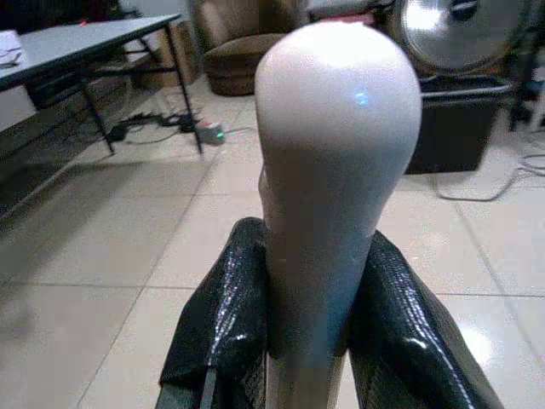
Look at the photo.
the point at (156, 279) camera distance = 1.08 metres
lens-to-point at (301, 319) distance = 0.07 metres
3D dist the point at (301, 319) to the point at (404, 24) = 1.40 metres
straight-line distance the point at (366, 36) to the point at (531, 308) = 1.06 metres
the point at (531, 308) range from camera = 0.86 metres
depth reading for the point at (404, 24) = 1.22 metres
